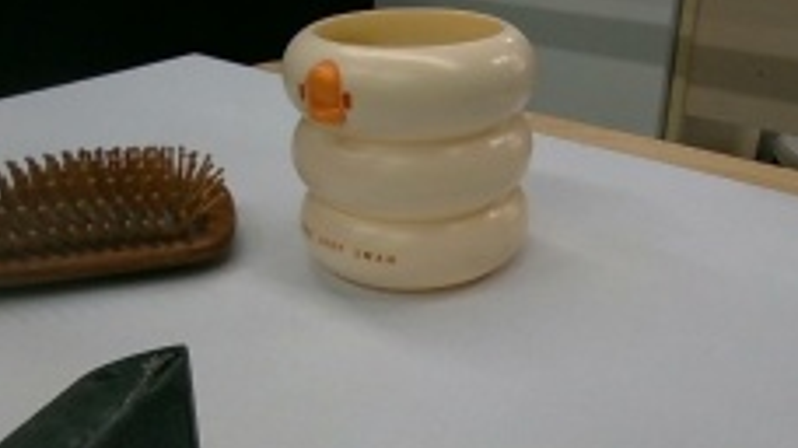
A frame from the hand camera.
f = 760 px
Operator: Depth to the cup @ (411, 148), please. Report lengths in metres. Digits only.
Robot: 0.289
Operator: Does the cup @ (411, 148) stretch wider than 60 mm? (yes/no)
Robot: yes
